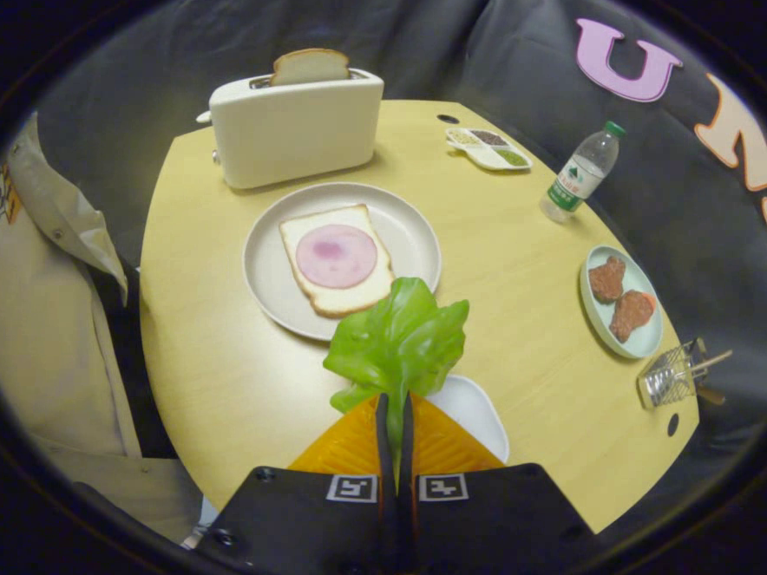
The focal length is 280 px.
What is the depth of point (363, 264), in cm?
28.0
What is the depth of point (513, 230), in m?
0.39
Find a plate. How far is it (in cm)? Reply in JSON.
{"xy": [402, 227], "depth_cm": 33.1}
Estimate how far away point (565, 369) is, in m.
0.29
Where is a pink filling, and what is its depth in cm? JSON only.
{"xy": [336, 251], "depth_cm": 28.0}
